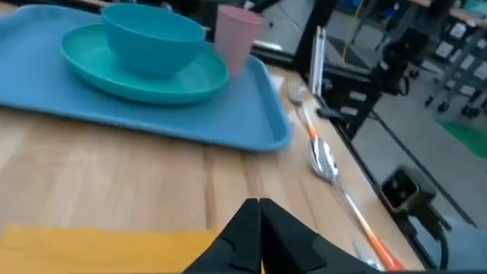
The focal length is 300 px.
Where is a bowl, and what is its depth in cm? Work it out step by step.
Position in the image: (155, 38)
Edge pixels: (106, 33), (200, 48)
Size in the image = √((200 - 106)² + (48 - 33)²) = 95 px
Physical size ≈ 13.2 cm
Depth = focal length × physical size / size in the image = 300 × 13.2 / 95 = 41.7 cm
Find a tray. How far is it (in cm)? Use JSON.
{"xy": [1, 67], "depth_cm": 39.1}
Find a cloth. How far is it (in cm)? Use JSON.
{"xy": [36, 254], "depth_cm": 20.9}
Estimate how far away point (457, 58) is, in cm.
376.8
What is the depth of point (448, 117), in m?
3.69
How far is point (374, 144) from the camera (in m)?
2.58
